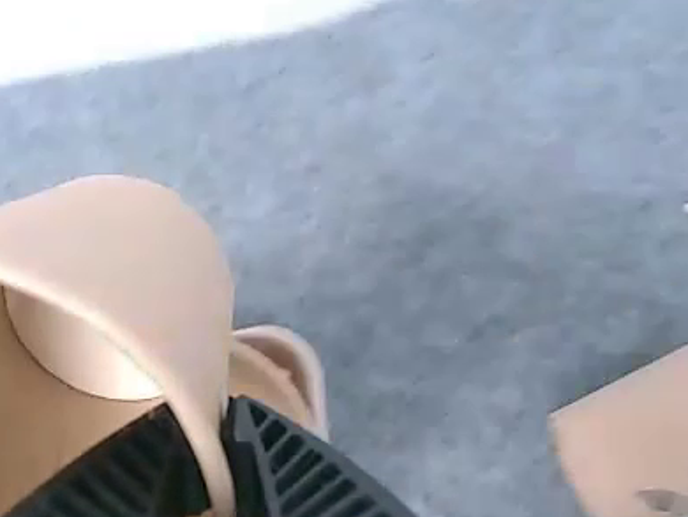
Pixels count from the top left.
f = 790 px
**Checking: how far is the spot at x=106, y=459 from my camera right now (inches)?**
4.2 in.

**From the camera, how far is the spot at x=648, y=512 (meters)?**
0.308 m.

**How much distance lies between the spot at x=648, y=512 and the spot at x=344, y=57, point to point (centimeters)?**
29.2 cm.

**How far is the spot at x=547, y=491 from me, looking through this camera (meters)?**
0.353 m.

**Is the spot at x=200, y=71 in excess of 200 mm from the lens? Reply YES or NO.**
YES.

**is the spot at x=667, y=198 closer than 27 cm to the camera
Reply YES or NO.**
NO.

